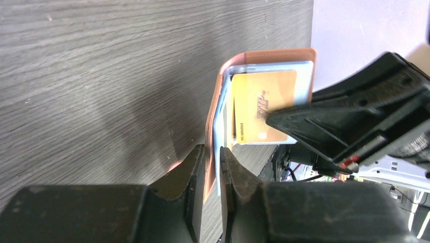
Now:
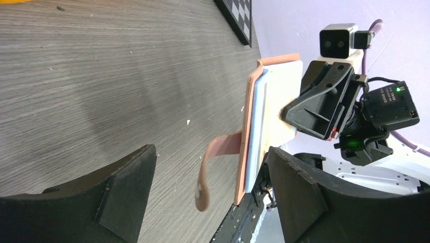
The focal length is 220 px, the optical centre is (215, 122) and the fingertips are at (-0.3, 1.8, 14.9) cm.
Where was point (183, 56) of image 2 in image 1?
[237, 2]
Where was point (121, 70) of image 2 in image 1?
[158, 22]
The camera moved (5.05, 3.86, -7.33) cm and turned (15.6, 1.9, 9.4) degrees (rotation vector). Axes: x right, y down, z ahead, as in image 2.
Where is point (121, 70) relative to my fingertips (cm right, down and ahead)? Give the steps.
Match in image 1: (158, 22)
Lens distortion: small
Corrected for the turn = (158, 22) rotated by (-15.6, -1.9, -9.4) degrees = (145, 97)
Disparity in y = 97 - 70 = 27 px
Pixels from centre = 97 - 122 = -25 px
Depth = (focal length * move down - pixels from centre * move ahead) / disparity = (220 * 3.86 - (-25) * (-7.33)) / 27 = (849.2 - 183.25) / 27 = 665.95 / 27 = 24.7 cm
Right of the camera = (x - centre x) * depth / focal length = (121 - 215) * 24.7 / 220 = -10.6 cm
Down from the camera = (y - centre y) * depth / focal length = (70 - 122) * 24.7 / 220 = -5.8 cm
Offset = (right, down, depth) - fingertips = (-10.6, -5.8, 24.7) - (-0.3, 1.8, 14.9) = (-10.3, -7.6, 9.8) cm
Would the fingertips close on that exact spot? no
